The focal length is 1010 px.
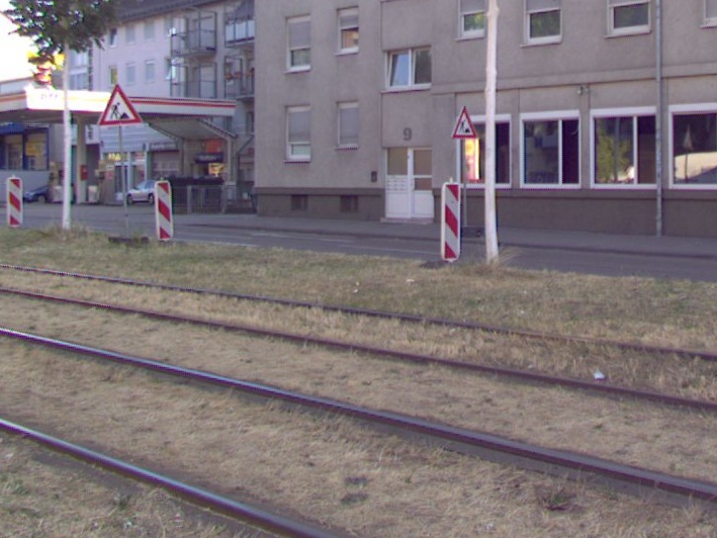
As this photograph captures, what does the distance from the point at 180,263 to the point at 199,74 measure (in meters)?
47.3

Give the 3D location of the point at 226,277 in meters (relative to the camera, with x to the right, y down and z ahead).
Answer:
(-1.80, 0.10, 14.39)

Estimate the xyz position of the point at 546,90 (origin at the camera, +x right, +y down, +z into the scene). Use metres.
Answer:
(4.64, -4.23, 24.17)

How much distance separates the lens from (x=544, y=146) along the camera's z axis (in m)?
29.3

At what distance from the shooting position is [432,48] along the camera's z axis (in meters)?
26.8

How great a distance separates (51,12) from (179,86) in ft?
146

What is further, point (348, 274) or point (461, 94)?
point (461, 94)

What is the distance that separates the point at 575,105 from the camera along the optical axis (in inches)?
930

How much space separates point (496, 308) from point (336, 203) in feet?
65.6

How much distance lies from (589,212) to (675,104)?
3.34 m

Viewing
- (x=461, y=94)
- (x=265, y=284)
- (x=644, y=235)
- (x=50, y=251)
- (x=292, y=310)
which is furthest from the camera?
(x=461, y=94)

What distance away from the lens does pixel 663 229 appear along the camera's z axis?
72.4 feet

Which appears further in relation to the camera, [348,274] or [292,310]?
[348,274]

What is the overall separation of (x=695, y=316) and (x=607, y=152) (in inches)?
800

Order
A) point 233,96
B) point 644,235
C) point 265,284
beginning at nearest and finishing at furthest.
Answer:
point 265,284, point 644,235, point 233,96

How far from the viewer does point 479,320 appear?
9.86 metres

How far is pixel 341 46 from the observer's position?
29.7m

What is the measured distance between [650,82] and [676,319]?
14.1m

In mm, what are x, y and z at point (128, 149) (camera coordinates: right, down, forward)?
(-15068, -7812, 68598)

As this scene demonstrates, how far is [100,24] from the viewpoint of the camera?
20718 mm

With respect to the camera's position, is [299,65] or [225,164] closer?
[299,65]

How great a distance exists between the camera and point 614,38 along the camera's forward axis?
22584mm

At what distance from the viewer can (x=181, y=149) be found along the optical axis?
62951 mm
